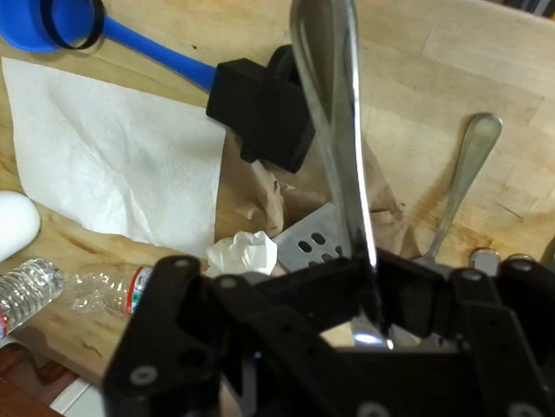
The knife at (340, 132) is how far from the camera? approx. 139 mm
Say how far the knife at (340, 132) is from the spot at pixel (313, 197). approx. 257 mm
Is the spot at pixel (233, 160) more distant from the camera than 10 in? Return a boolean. true
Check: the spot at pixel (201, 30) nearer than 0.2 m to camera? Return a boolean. false
